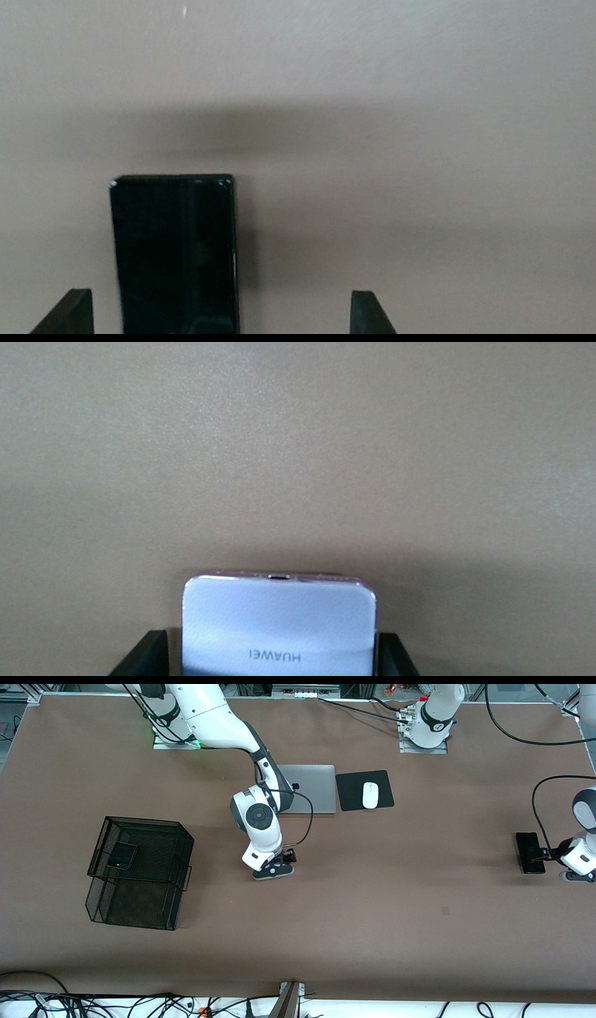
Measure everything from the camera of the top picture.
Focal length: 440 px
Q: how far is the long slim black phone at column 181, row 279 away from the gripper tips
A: The fingertips are 3.2 inches from the long slim black phone at column 181, row 279.
